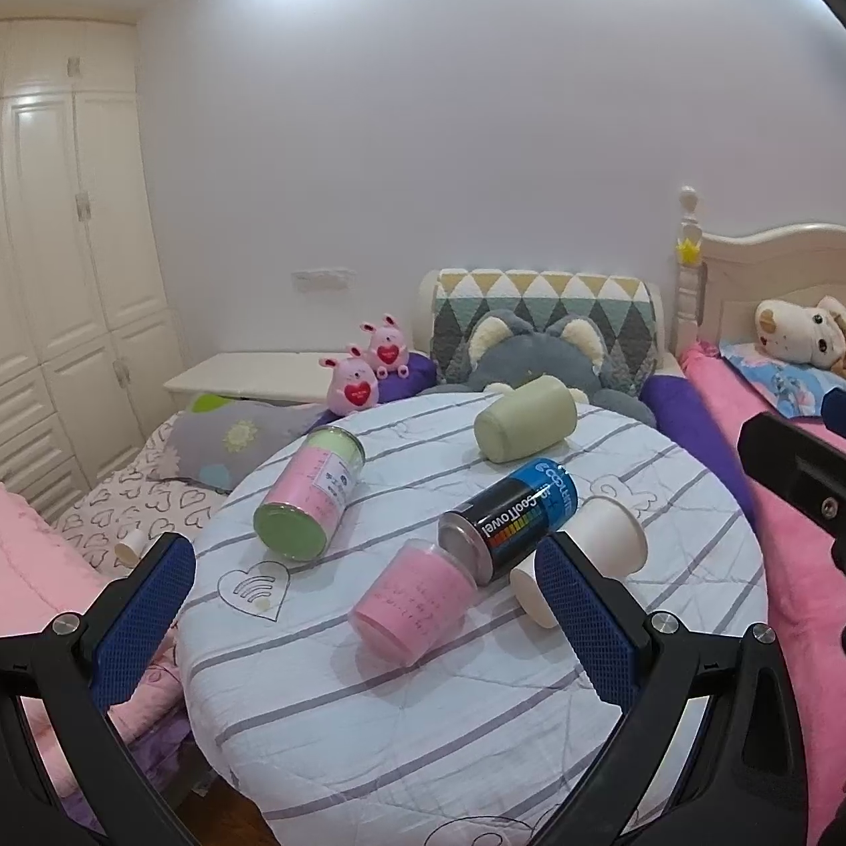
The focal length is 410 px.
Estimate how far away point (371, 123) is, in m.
1.147
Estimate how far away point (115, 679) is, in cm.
6.0
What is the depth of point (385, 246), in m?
1.352
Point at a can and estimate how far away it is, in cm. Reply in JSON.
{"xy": [298, 515], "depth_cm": 31.9}
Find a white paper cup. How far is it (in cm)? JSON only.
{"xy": [603, 527], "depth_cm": 24.4}
